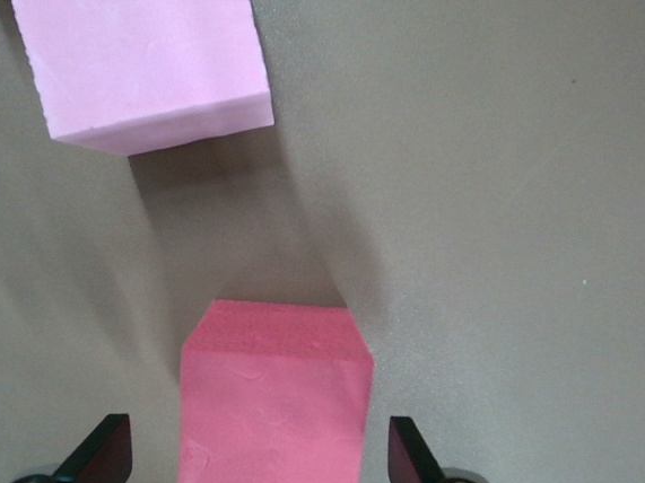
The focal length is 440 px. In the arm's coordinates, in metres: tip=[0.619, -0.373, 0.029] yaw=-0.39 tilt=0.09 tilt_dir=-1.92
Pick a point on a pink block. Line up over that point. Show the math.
Pink block: pixel (277, 375)
Where the gripper would land: (259, 441)
Offset right in the image ≈ 0.008 m
Offset up in the image ≈ 0.036 m
Image right, in the arm's axes = (cos(yaw), sin(yaw)) = (cos(-0.39), sin(-0.39)) = (0.925, -0.380)
Image up, in the arm's axes = (-sin(yaw), cos(yaw)) = (0.380, 0.925)
Move = offset right × image right + offset up × image up = 0.008 × (0.925, -0.380) + 0.036 × (0.380, 0.925) = (0.021, 0.030) m
Goal = tip + move = (0.619, -0.373) + (0.021, 0.030) = (0.640, -0.343) m
Length of the move = √(0.021² + 0.030²) = 0.037 m
Already lined up (within 0.02 m)? 0.037 ≥ 0.02, so no
